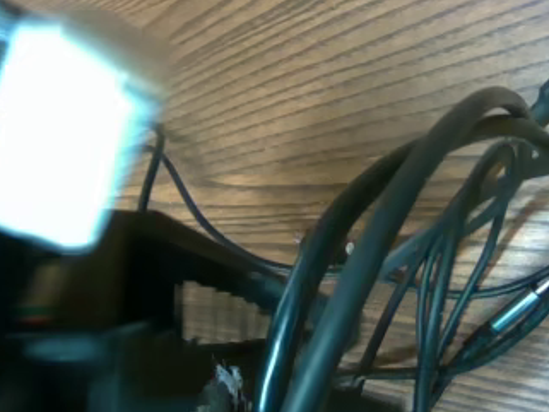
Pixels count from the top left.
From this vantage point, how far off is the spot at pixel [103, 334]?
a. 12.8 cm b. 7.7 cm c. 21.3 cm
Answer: a.
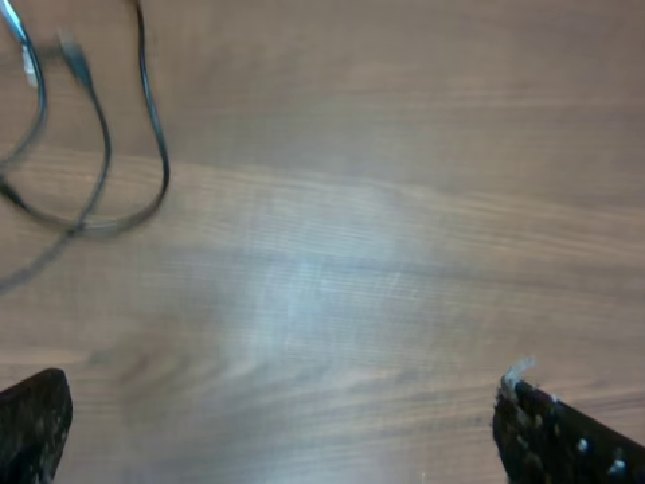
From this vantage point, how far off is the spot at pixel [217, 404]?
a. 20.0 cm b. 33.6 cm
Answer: b.
